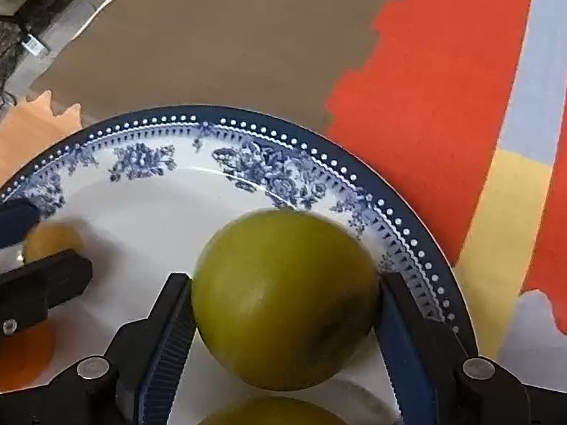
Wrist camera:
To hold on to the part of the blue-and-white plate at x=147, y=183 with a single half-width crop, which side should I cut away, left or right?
Right
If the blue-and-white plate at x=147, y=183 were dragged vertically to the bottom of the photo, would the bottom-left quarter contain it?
Yes
